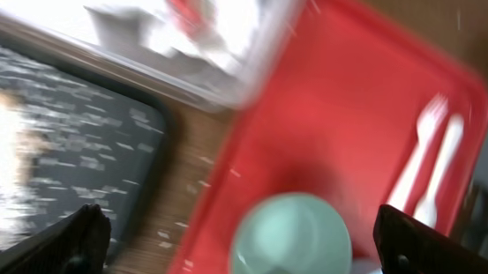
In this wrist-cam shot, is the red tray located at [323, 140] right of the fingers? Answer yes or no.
Yes
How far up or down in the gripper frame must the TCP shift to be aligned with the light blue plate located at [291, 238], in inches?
Down by 7.2 in
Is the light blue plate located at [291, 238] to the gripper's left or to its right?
Right
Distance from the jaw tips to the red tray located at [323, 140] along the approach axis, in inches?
8.2 in
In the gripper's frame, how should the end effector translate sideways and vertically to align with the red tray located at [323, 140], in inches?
Right by 3.6 in and down by 3.6 in
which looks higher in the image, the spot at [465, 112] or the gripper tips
The spot at [465, 112]
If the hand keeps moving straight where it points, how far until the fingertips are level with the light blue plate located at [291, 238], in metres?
0.151 m
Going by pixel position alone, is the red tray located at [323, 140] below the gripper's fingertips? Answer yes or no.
No
